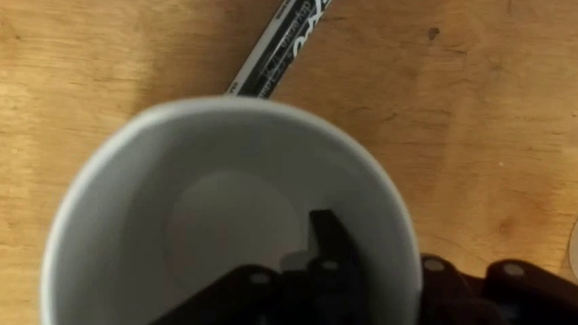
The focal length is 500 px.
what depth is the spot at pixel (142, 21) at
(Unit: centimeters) The spot at pixel (142, 21) sits about 20.9 cm away.
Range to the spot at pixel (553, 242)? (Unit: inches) Its depth is about 10.6 in.
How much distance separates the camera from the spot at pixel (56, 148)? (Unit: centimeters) It's roughly 21.2 cm from the lens.
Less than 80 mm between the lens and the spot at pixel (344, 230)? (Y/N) N
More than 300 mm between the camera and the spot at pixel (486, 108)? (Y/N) N
